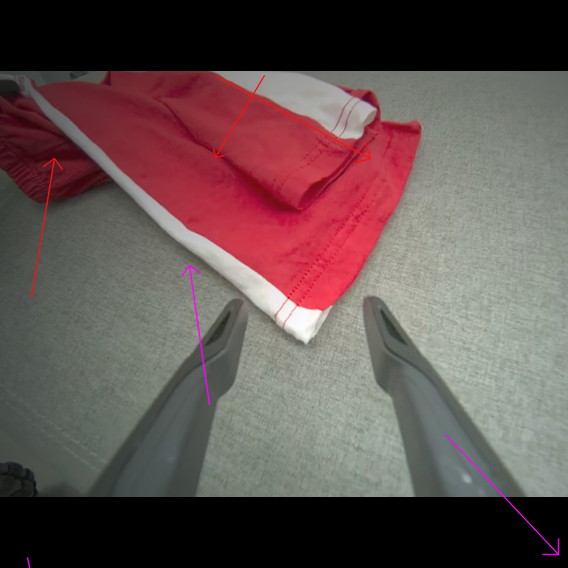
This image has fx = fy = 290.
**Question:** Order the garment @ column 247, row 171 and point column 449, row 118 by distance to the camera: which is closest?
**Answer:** The garment @ column 247, row 171

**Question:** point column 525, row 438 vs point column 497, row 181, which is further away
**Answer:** Point column 497, row 181

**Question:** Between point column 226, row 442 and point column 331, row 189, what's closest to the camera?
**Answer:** Point column 226, row 442

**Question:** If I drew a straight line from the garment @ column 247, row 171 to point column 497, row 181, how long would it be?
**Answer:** 142 mm

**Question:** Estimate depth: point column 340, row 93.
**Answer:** 159 mm

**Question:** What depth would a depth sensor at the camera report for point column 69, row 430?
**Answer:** 125 mm

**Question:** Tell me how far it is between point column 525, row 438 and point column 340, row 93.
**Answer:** 179 mm

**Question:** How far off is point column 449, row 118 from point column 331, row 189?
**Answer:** 132 mm

